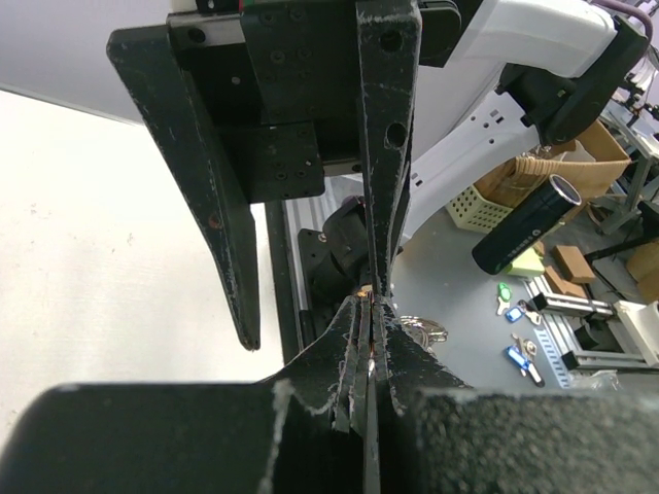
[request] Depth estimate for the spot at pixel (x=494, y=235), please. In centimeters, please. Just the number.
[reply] 79.9
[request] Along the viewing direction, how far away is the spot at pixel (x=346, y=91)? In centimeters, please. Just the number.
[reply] 17.9
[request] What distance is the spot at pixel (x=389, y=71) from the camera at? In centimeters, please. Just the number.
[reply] 15.3
